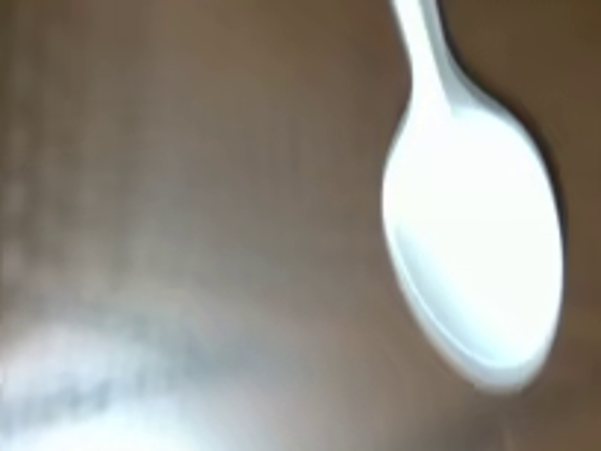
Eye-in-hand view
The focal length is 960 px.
Input: Can you tell how far the spot at pixel (290, 305) is from the camera?
A) 69 millimeters
B) 151 millimeters
C) 223 millimeters
D) 102 millimeters
Output: C
Input: Let me know the depth of the spot at pixel (7, 437).
A) 385 millimeters
B) 229 millimeters
Output: B
Input: the depth at the spot at pixel (263, 42)?
A) 386 millimeters
B) 211 millimeters
Output: B
Input: I want to know how far the spot at pixel (316, 275) is from the camera.
A) 221 millimeters
B) 477 millimeters
Output: A
Input: Straight-line distance, the spot at pixel (240, 387) to the spot at pixel (316, 275)?
A) 65 millimeters
B) 33 millimeters
C) 129 millimeters
Output: B
Input: What's the as-the-crow-flies distance from the spot at pixel (57, 222) to the spot at pixel (7, 437)?
A) 104 millimeters
B) 203 millimeters
C) 28 millimeters
D) 54 millimeters
Output: D
